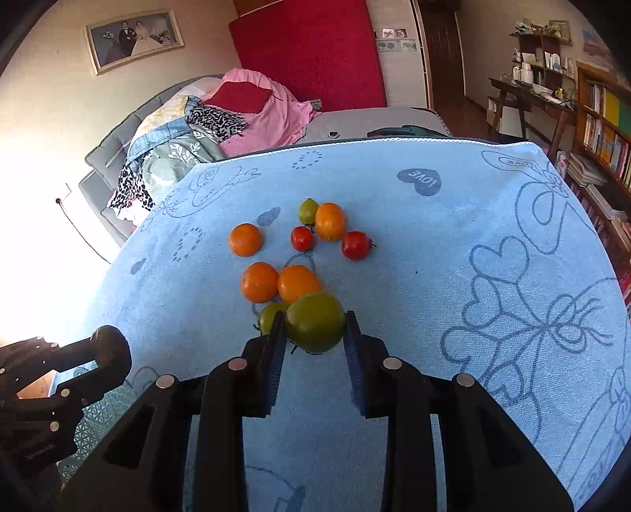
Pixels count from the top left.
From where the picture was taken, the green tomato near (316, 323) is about 4.2 in away.
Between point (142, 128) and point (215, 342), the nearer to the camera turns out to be point (215, 342).
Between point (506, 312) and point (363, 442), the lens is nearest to point (363, 442).
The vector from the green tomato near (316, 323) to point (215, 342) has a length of 6.0 in.
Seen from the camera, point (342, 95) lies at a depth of 95.8 in.
